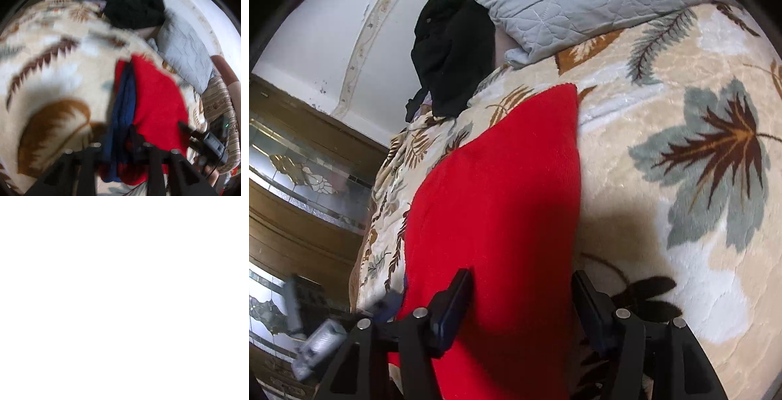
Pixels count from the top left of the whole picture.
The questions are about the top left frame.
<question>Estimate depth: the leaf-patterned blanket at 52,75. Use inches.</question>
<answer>4.6 inches</answer>
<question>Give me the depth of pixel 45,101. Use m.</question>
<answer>0.098 metres</answer>
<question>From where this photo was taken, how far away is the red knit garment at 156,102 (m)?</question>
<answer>0.152 metres</answer>
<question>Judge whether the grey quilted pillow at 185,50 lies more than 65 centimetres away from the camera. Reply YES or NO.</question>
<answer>NO</answer>
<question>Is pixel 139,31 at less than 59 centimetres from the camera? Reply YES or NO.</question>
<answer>YES</answer>
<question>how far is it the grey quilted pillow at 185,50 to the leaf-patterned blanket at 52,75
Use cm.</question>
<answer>54.7 centimetres</answer>
